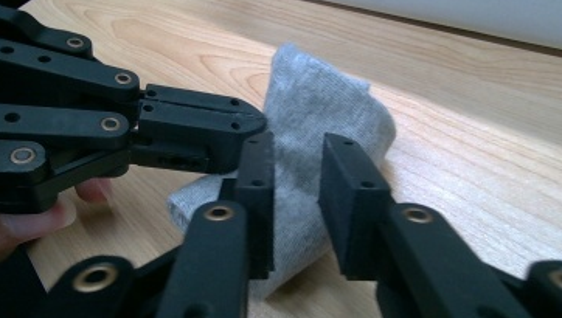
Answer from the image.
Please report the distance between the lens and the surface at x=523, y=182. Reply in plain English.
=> The surface at x=523, y=182 has a depth from the camera of 115 millimetres.
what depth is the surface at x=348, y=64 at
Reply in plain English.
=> The estimated depth of the surface at x=348, y=64 from the camera is 170 millimetres.
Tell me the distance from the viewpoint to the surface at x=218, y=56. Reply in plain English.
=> The camera sees the surface at x=218, y=56 at a depth of 205 millimetres.
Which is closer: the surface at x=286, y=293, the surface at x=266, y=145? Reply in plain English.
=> Of the surface at x=286, y=293 and the surface at x=266, y=145, the lower depth value goes to the surface at x=266, y=145.
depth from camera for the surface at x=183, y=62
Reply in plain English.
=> Seen from the camera, the surface at x=183, y=62 lies at a depth of 212 millimetres.
